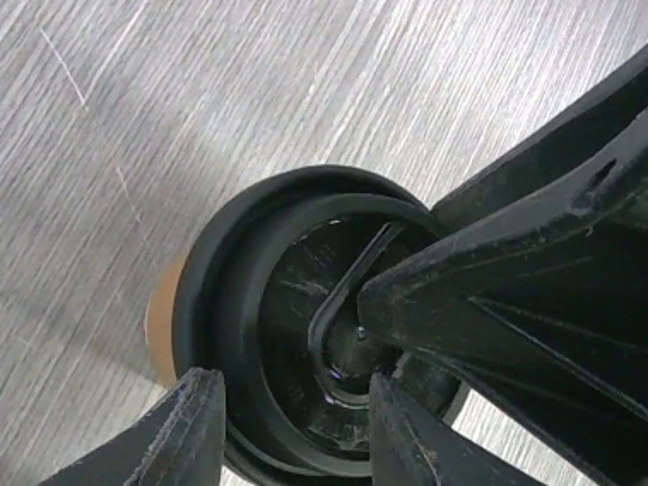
Prompt: Let me know whether the surface at column 375, row 151 is farther from the camera than 13 centimetres.
Response: Yes.

Prompt: delta depth the surface at column 315, row 17 vs the surface at column 609, row 385 in cm? Roughly is fine. Spell it out.
Response: Seventeen centimetres.

Prompt: Which sits further from the lens, the surface at column 74, row 177 or the surface at column 260, row 79?
Response: The surface at column 260, row 79.

Prompt: I'd like the distance from the camera to the surface at column 53, row 286. Measure in cm. Roughly is fine. Spell it out.
Response: Twenty-three centimetres.

